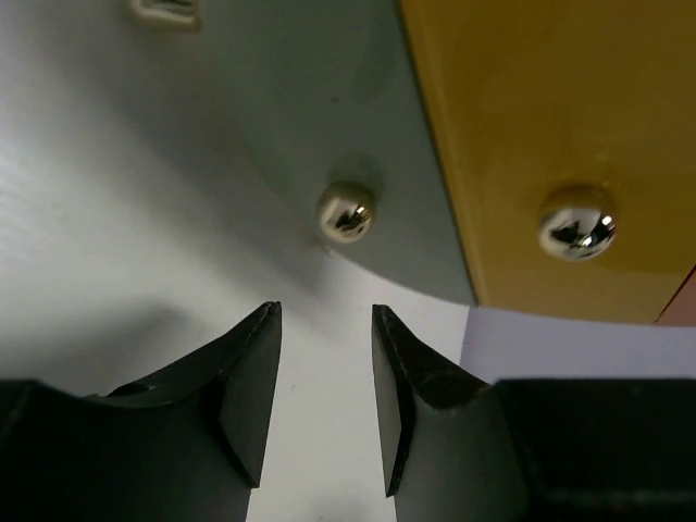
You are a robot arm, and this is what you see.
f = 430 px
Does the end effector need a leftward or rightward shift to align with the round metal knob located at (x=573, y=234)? That's right.
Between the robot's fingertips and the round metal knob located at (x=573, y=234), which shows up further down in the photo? The robot's fingertips are further down in the photo.
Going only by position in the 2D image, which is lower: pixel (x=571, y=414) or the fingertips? In the 2D image, pixel (x=571, y=414) appears lower than the fingertips.
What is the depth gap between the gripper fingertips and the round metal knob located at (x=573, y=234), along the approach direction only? The round metal knob located at (x=573, y=234) is 0.5 centimetres ahead.
